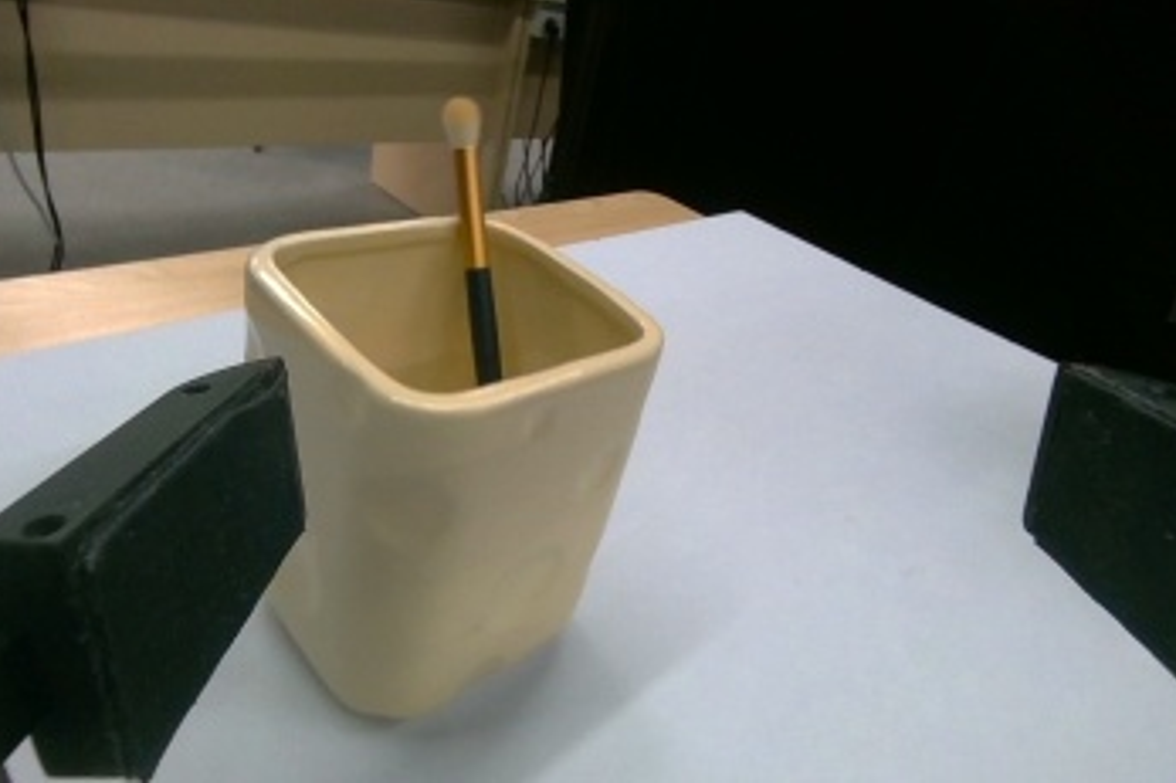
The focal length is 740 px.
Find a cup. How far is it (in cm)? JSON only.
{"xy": [445, 479], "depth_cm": 15.2}
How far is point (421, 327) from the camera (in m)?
0.226
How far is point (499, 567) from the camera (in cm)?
18.0
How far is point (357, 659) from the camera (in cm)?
18.6
